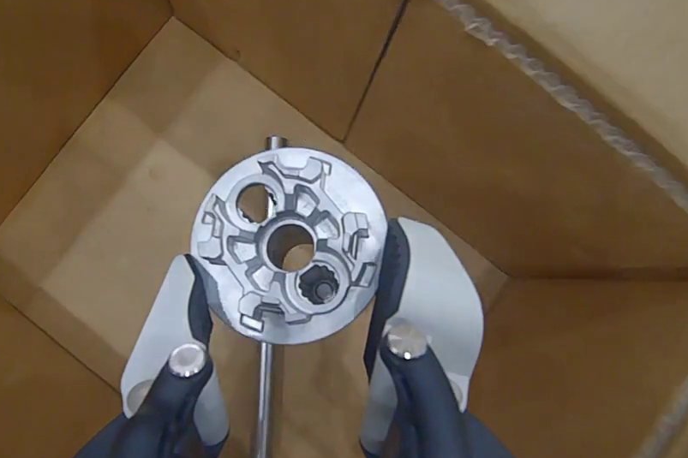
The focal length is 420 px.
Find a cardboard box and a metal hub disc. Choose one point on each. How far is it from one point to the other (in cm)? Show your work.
Cardboard box: pixel (577, 26), depth ≈ 10.7 cm
Metal hub disc: pixel (321, 199), depth ≈ 12.5 cm
Offset in the image plane ≈ 8.4 cm
Depth offset = 12.5 − 10.7 = 1.8 cm
Distance = √(offset in the image plane² + depth offset²) = √(8.4² + 1.8²) = 8.6 cm
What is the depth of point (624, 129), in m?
0.116
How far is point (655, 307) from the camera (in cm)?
15.5
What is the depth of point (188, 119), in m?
0.273
